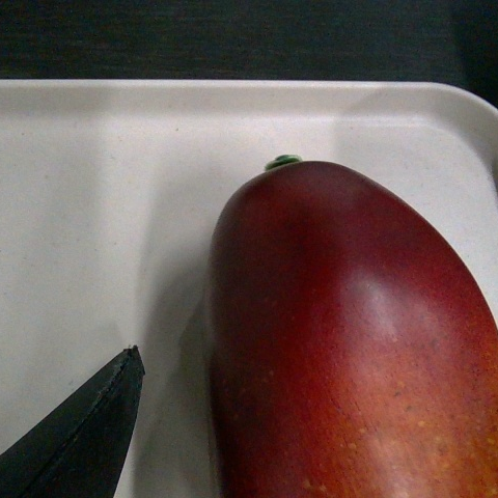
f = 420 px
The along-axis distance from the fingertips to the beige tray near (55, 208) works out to 4.5 centimeters.
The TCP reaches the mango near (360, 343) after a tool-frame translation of 0.6 centimeters to the right, 2.3 centimeters up and 2.3 centimeters back.
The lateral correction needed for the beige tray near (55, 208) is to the left.
